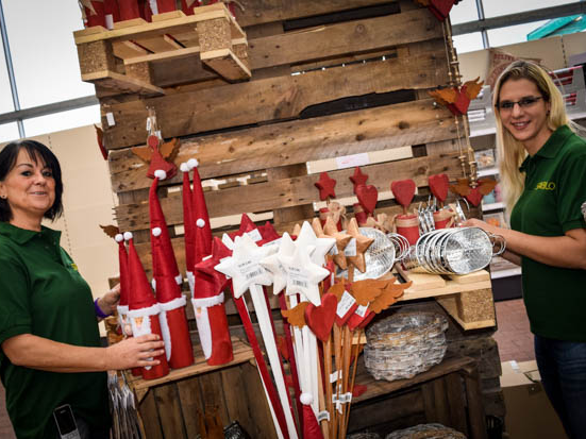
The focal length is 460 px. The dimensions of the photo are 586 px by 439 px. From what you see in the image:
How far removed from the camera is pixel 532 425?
2603 millimetres

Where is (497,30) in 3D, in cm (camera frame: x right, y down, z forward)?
(257, -239, 585)

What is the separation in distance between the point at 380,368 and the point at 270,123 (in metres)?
1.24

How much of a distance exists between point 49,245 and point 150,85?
34.2 inches

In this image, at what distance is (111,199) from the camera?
5728mm

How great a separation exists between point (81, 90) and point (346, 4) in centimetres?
499

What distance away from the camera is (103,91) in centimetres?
228

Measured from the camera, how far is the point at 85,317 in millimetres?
1697

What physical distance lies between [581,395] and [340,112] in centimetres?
155

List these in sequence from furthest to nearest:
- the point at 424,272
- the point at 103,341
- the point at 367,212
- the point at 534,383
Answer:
1. the point at 103,341
2. the point at 534,383
3. the point at 367,212
4. the point at 424,272

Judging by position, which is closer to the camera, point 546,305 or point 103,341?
point 546,305

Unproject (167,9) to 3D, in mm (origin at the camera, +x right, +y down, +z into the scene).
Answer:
(-461, -773, 1667)

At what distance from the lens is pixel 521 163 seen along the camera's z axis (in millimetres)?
1959

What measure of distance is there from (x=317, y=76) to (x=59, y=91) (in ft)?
16.9

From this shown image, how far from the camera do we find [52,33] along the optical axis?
6037 mm

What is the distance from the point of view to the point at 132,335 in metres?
1.64

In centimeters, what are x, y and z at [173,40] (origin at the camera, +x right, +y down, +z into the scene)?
(-54, -81, 205)

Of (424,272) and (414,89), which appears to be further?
(414,89)

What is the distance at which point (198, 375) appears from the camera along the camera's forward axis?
1786 mm

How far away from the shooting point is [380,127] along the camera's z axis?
87.1 inches

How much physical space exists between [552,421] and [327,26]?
2.46 m

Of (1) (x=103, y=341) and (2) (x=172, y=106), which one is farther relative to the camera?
(1) (x=103, y=341)

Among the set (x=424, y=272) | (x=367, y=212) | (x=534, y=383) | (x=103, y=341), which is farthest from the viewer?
(x=103, y=341)
